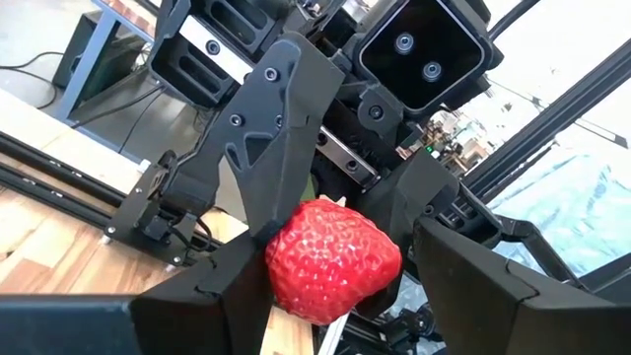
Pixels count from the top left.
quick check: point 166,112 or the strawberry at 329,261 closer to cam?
The strawberry at 329,261.
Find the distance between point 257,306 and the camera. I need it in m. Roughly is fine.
Approximately 0.08 m.
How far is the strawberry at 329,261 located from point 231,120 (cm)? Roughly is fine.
Approximately 8 cm.
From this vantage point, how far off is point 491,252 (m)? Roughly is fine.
Approximately 0.08 m.
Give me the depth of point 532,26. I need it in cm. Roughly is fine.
Approximately 326 cm.
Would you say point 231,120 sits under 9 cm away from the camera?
Nope.
